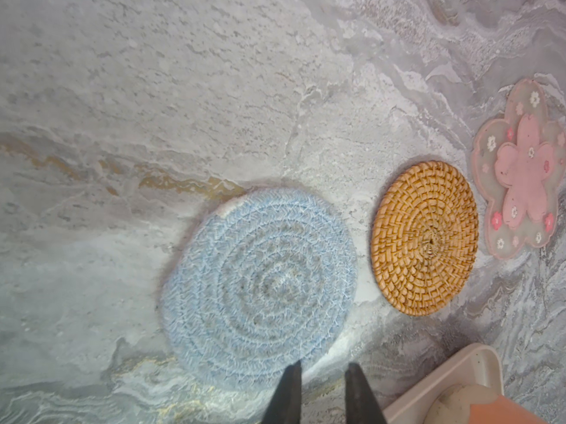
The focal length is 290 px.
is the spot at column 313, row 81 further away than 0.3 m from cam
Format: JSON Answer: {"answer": false}
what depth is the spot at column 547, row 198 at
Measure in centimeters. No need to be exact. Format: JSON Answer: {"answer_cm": 26}
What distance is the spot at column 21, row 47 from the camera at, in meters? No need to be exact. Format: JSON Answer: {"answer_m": 0.12}
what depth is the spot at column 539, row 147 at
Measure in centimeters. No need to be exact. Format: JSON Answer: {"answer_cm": 25}
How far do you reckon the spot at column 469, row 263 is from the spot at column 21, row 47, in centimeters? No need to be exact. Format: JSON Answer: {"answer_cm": 28}
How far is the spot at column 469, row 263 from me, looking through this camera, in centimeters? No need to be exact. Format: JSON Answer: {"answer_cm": 22}
